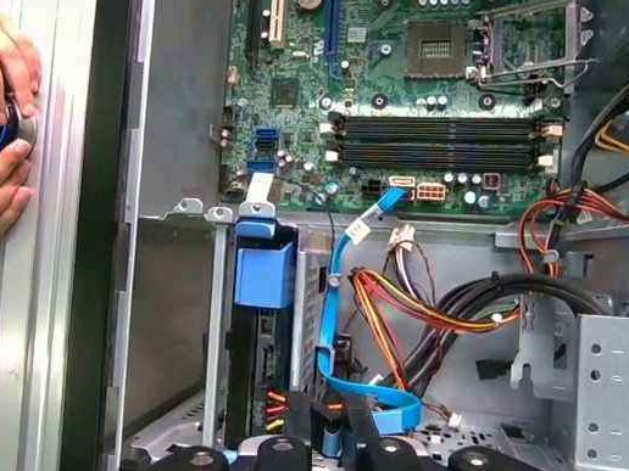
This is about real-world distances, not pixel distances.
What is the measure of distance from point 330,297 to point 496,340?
0.445ft

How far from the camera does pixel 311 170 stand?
1.178ft

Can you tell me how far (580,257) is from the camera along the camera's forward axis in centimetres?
30.5

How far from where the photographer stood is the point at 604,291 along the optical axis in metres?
0.256

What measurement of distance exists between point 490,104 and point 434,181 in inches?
2.65

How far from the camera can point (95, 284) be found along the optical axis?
0.218m

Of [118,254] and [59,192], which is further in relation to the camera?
[59,192]

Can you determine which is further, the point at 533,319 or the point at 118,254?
the point at 533,319

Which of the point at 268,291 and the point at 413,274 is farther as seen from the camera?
the point at 413,274

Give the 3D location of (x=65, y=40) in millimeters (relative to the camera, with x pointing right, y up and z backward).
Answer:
(-227, 178, -426)

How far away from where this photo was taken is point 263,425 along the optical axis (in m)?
0.215

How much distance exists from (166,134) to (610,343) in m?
0.256

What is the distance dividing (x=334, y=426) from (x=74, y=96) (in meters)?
0.399

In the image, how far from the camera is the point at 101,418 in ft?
0.715

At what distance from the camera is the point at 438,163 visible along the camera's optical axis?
0.339 m

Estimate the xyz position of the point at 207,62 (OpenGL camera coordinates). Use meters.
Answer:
(-0.078, 0.126, -0.347)

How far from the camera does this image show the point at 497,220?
0.345 m

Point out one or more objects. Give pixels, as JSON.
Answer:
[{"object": "blue cable", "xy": [332, 318]}]
